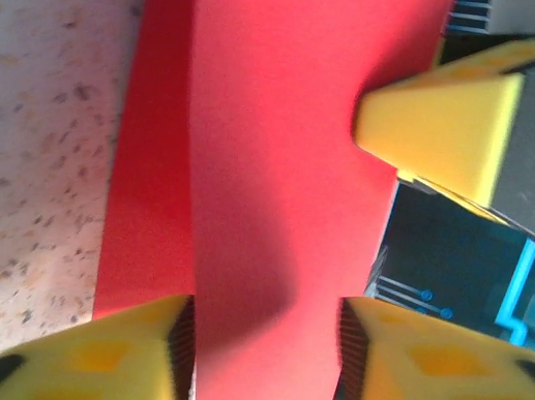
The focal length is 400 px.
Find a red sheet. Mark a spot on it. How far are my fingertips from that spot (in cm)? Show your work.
Where the fingertips would meet: pixel (268, 314), depth ~ 9.3 cm
Red sheet: pixel (317, 11), depth ~ 9.8 cm
Ahead = object depth - fingertip depth = 9.8 - 9.3 = 0.5 cm
Right of the fingertips ~ 1.2 cm
Down from the fingertips ~ -7.2 cm
Distance = sqrt(ahead**2 + right**2 + down**2) = sqrt(0.5**2 + 1.2**2 + (-7.2)**2) = 7.3 cm
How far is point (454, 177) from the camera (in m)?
0.103
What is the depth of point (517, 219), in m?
0.111
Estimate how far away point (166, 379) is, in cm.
6.9
